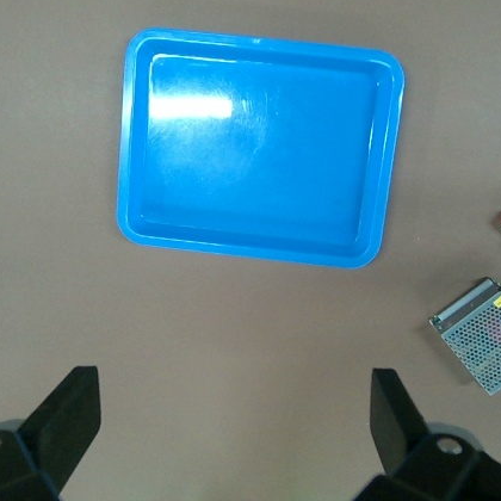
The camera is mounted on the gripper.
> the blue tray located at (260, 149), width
Around 0.337 m.
